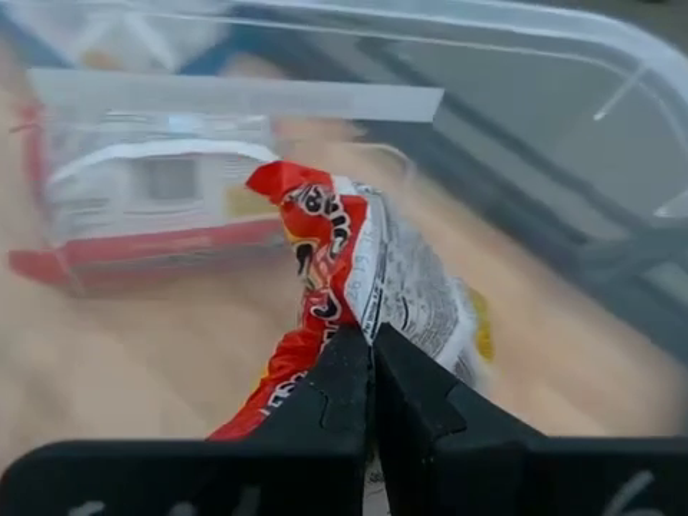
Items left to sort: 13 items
> What's the 3D distance the point at (351, 293) to the spot at (275, 435)? In centimeters, please. No need to be exact.
5 centimetres
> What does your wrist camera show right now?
A black gripper is holding a crinkled red and white packet above a light brown surface, with a clear plastic bin and another red and white package blurred behind it.
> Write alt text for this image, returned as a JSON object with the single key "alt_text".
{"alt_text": "Black robot gripper pinching a crumpled red and white packet, with a clear plastic container and another package blurred in the background"}
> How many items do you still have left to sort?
I have 13 items left to sort.
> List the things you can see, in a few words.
black gripper, crinkled packet, another package, clear plastic bin, light brown surface
